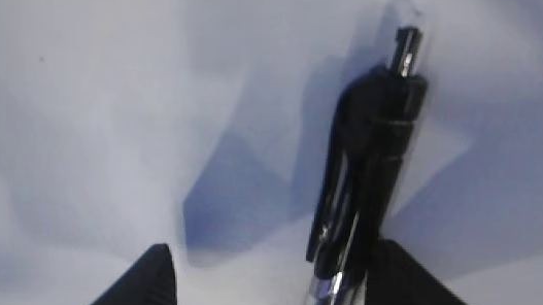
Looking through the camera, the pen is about 0.11 m away.
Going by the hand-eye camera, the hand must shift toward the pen up.
